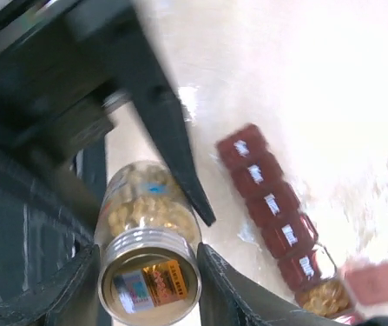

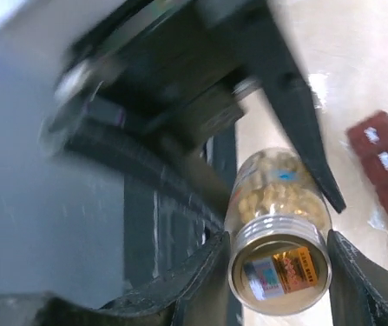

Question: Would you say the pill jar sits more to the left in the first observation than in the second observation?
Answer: Yes.

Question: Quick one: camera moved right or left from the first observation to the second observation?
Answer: Left.

